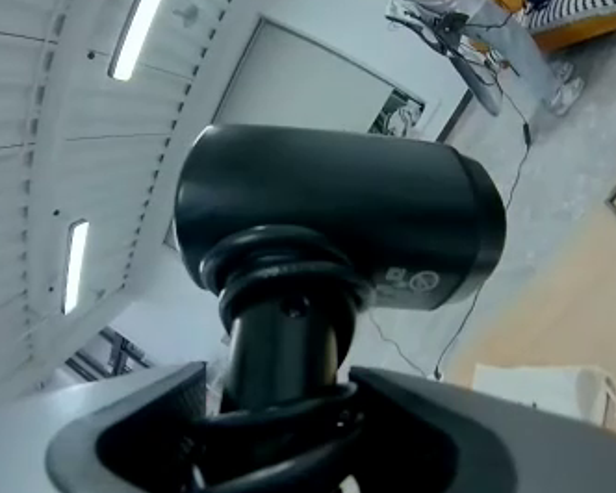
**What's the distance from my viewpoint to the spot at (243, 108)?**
Approximately 10.6 ft.

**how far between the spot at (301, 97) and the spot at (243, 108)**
Approximately 2.4 ft.

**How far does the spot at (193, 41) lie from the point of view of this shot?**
Approximately 8.1 ft.

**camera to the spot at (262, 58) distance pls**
Approximately 9.9 ft.

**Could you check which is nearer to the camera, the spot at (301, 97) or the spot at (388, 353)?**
The spot at (388, 353).

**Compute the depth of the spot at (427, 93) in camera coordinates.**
Approximately 9.3 ft.

